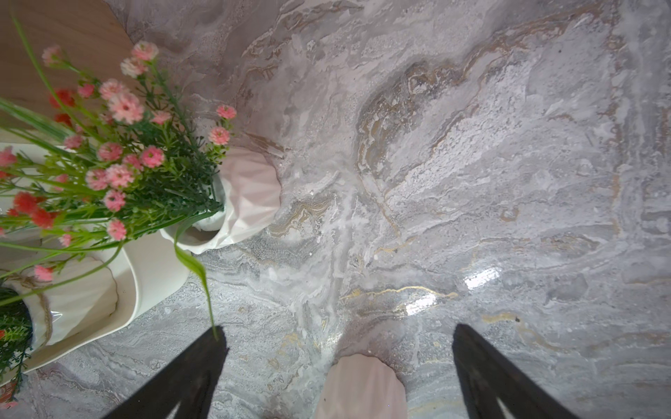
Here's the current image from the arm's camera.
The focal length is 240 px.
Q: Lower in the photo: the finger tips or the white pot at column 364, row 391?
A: the white pot at column 364, row 391
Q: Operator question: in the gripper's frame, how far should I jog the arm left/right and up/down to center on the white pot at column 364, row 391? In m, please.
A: 0.026 metres to the right, 0.154 metres down
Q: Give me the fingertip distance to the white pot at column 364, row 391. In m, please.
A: approximately 0.168 metres
